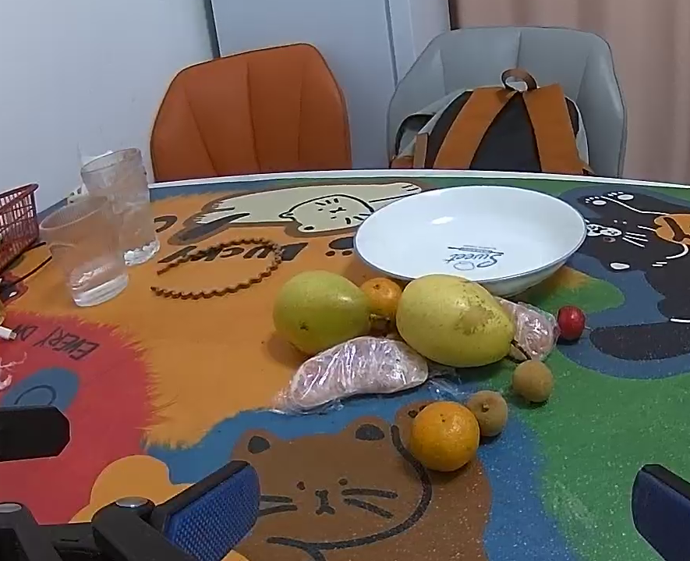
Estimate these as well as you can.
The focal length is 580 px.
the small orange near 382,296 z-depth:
44.5 centimetres
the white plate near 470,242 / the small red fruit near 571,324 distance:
18.1 centimetres
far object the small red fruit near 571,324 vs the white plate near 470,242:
The white plate
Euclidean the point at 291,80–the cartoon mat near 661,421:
122.1 centimetres
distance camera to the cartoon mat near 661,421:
31.6 centimetres
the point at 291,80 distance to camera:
134.4 centimetres
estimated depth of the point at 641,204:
60.4 centimetres
